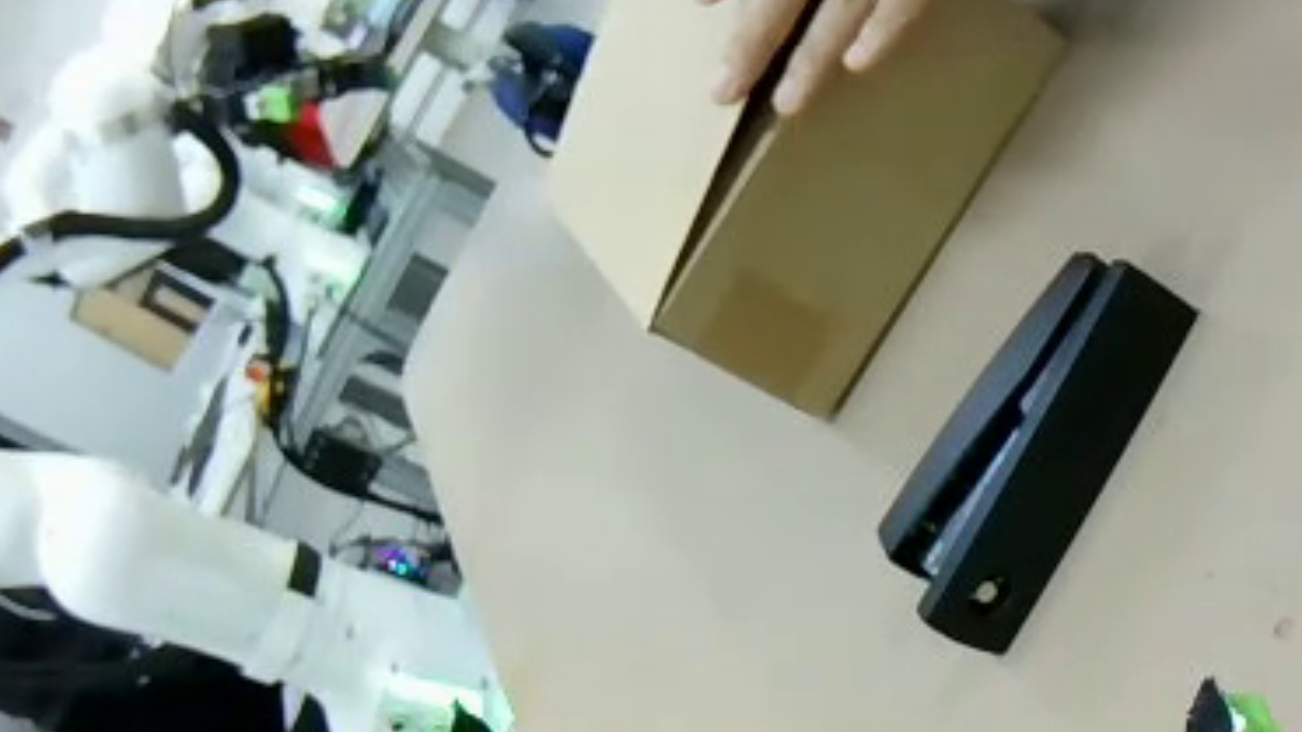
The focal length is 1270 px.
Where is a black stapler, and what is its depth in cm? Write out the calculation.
Position in the image: (1006, 485)
Endpoints: (925, 619), (1132, 266)
Span in the image = √((1132 − 925)² + (619 − 266)²) = 409 px
True span ≈ 11.9 cm
Depth = focal length × true span / span in the image = 1270 × 11.9 / 409 = 37.0 cm
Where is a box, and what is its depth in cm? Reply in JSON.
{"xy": [764, 239], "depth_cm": 47.4}
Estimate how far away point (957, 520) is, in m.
0.379
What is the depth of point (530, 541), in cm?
72.2
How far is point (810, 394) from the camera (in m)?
0.502
